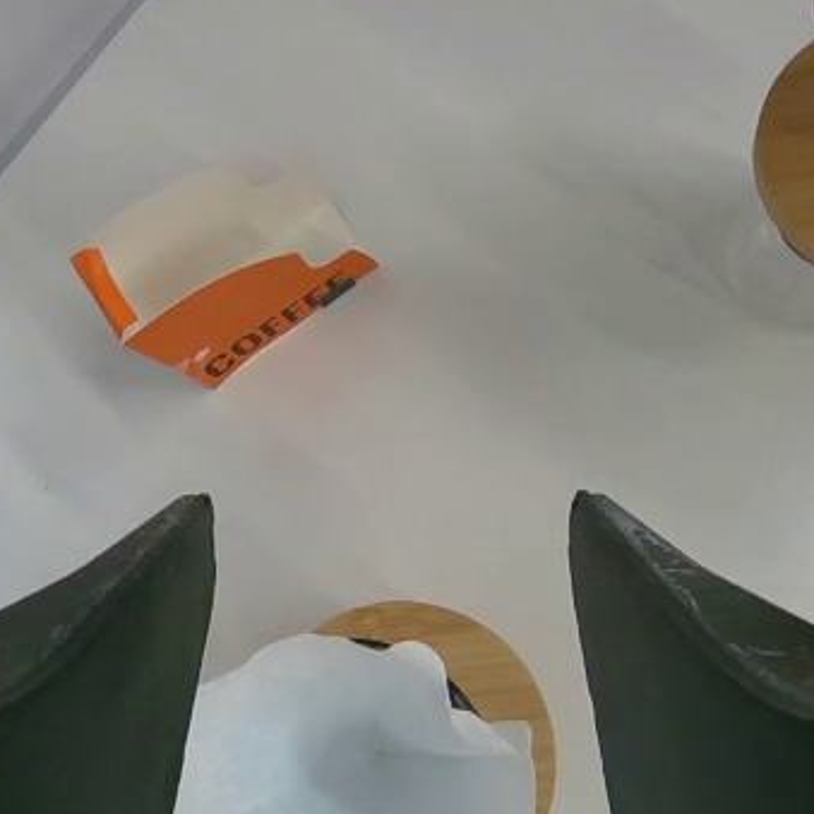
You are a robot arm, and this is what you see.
To reach the orange filter box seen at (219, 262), the hand has to go left.
Counting only the direction the gripper points, the orange filter box is ahead of the jaw tips by 259 millimetres.
